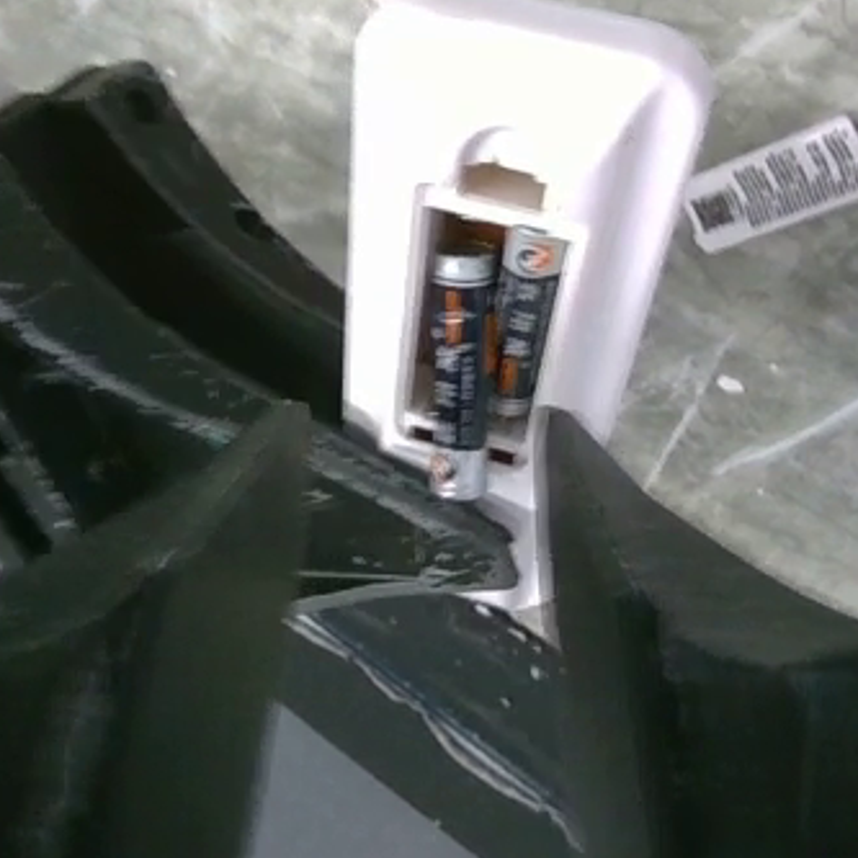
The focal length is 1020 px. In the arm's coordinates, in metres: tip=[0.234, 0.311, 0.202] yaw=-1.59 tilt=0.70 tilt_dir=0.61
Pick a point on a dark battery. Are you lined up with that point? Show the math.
Dark battery: at (529, 279)
Spot straight below the gripper: (474, 381)
Offset right in the picture ~ 0.011 m
Offset up in the picture ~ 0.019 m
Picture right, in the arm's axes = (cos(yaw), sin(yaw)) = (cos(-1.59), sin(-1.59)) = (-0.019, -1.000)
Picture up, in the arm's axes = (-sin(yaw), cos(yaw)) = (1.000, -0.019)
Move = offset right * picture right + offset up * picture up = 0.011 * (-0.019, -1.000) + 0.019 * (1.000, -0.019) = (0.019, -0.011) m
Goal = tip + move = (0.234, 0.311) + (0.019, -0.011) = (0.253, 0.300) m
Distance to move = sqrt(0.019**2 + (-0.011)**2) = 0.022 m
Lined up (within 0.02 m)? 0.022 >= 0.02, so no
